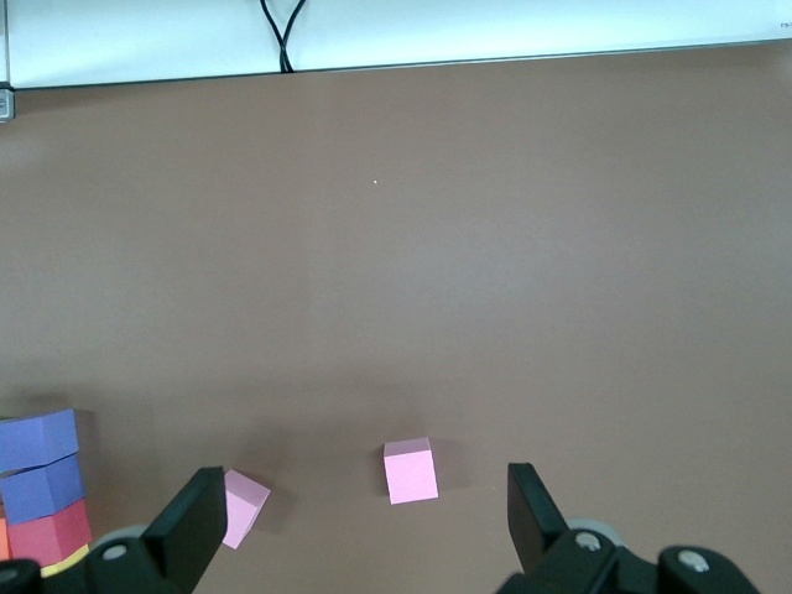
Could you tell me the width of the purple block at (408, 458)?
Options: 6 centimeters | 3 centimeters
6 centimeters

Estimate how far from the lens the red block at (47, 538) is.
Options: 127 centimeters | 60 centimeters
60 centimeters

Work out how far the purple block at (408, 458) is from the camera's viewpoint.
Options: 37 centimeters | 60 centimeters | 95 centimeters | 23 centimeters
60 centimeters

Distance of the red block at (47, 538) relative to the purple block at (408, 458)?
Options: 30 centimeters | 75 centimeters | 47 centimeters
47 centimeters

